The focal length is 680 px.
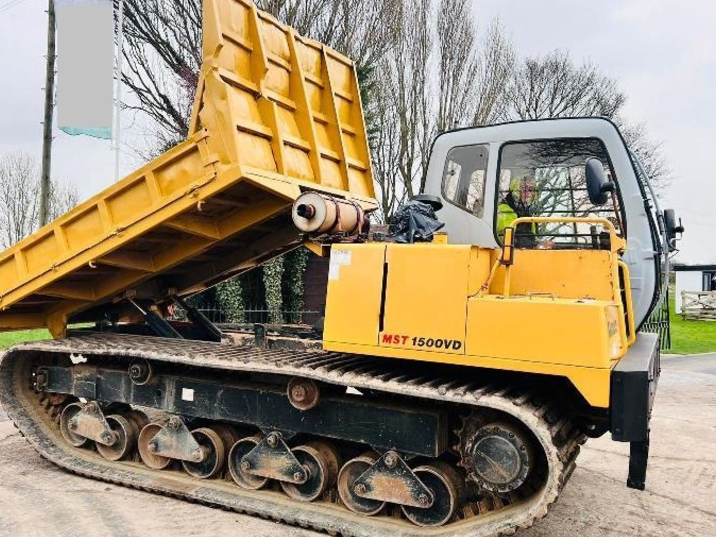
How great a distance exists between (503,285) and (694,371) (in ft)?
32.8

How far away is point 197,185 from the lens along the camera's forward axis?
176 inches

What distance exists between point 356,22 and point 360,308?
1332 cm

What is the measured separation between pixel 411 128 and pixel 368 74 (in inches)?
196

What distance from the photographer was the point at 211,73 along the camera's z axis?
440 centimetres

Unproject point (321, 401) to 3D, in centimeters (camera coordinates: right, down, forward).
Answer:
(-24, 85, 437)

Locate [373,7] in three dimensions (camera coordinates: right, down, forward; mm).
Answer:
(356, -6219, 16205)

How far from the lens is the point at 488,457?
12.3ft

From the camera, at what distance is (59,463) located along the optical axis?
524cm

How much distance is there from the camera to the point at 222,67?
4.47m

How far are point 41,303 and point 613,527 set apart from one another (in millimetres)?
4760

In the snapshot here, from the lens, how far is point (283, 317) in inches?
517

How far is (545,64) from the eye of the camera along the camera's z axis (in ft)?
92.4

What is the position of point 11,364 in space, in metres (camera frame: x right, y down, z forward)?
(-2.92, 0.81, 5.65)

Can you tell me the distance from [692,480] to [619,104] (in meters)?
24.8

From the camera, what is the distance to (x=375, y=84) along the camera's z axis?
1773cm

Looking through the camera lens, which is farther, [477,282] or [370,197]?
[370,197]

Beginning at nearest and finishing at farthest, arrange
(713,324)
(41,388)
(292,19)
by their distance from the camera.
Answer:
(41,388) < (292,19) < (713,324)

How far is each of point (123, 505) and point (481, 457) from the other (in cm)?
250

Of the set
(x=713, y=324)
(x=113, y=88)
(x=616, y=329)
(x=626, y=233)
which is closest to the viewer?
(x=616, y=329)

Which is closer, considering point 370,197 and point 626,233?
point 626,233

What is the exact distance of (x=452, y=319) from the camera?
3.81m
